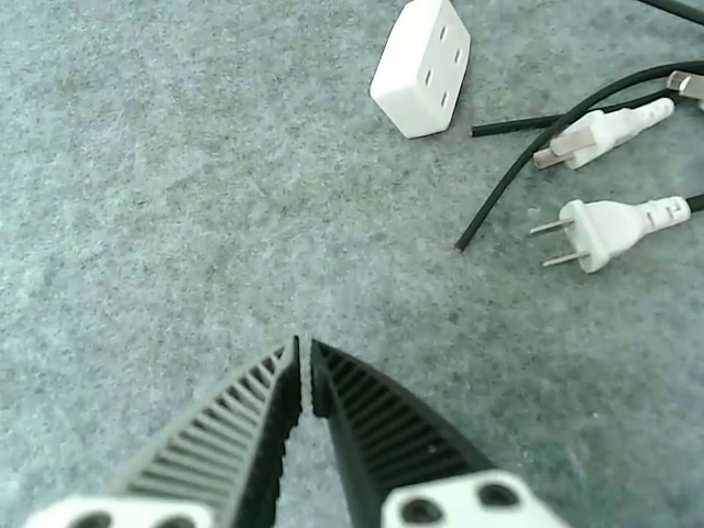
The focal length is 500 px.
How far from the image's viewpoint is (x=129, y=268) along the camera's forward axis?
0.178 m

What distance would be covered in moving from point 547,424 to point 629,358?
0.129 ft

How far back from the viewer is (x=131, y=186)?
184 mm

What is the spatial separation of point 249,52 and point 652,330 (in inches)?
6.69

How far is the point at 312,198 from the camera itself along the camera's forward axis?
6.97 inches

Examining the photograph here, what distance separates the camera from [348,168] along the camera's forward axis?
0.584ft

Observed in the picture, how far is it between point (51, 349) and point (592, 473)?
0.573 feet

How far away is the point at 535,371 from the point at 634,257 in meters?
0.049

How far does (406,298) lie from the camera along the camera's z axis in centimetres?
16.6

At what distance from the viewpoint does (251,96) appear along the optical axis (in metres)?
0.188

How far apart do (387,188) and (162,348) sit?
0.095 meters

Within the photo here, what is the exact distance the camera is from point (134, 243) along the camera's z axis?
7.06 inches

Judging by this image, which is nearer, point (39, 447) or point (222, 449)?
point (222, 449)

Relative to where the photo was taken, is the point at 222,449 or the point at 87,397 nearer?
the point at 222,449

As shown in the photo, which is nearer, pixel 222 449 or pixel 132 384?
pixel 222 449

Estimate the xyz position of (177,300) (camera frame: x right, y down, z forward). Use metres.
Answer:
(-0.057, 0.014, 0.174)

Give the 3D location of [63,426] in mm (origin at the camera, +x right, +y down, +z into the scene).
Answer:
(-93, 56, 168)

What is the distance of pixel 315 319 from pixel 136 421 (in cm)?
6.7

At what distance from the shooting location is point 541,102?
175 millimetres

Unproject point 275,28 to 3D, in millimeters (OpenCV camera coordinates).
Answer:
(-26, -89, 193)

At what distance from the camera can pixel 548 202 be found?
0.168 meters
